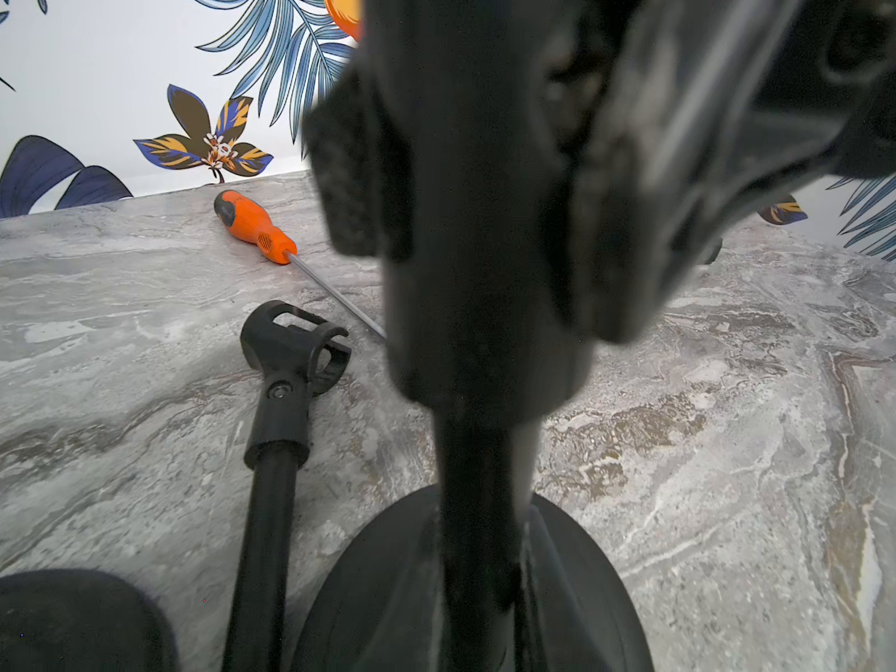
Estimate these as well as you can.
<question>How far forward until the jaws are level with the orange screwdriver near 251,223 (millimeters)? Spell it out.</question>
<answer>two hundred forty-six millimetres</answer>
<question>which way to nudge the arm for the orange screwdriver near 251,223, left or right</question>
<answer>left</answer>
<question>Find the gripper-frame vertical offset from the pointing axis to the orange screwdriver near 251,223. In millimeters, please. Spell it out.</question>
<answer>thirteen millimetres up</answer>
